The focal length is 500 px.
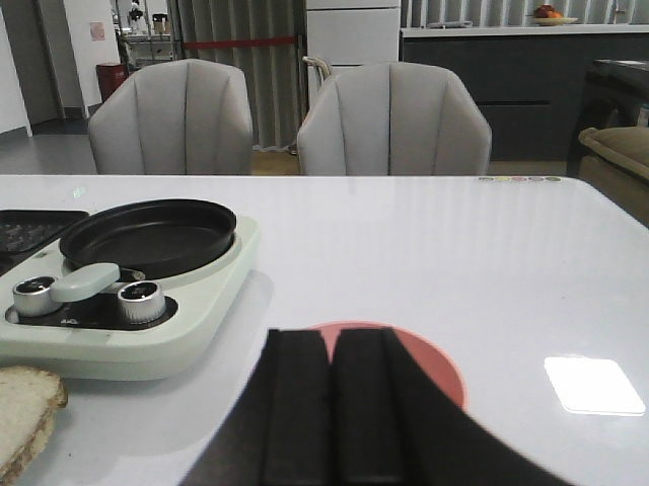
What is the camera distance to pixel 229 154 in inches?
56.38

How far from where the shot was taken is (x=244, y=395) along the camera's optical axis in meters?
0.09

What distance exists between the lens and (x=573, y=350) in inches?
16.96

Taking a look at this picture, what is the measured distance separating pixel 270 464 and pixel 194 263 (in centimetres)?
39.7

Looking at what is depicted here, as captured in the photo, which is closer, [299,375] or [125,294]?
[299,375]

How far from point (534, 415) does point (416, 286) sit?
19.5cm

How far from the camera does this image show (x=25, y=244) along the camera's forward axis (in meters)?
0.53

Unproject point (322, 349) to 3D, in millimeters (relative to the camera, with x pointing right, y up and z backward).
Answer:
(0, -25, -104)

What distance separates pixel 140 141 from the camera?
4.961 feet

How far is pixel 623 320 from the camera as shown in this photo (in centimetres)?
47.0

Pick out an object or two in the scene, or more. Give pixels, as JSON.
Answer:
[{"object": "pink bowl", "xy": [446, 381]}]

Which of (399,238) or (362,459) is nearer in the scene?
(362,459)

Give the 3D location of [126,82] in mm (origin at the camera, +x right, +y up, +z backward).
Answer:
(-571, 436, -1473)

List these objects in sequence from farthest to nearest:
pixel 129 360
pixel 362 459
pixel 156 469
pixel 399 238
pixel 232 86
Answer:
pixel 232 86 > pixel 399 238 > pixel 129 360 > pixel 156 469 > pixel 362 459

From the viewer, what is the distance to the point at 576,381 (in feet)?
1.30

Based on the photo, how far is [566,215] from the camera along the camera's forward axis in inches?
27.75

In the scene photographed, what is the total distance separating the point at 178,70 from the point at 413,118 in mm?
706
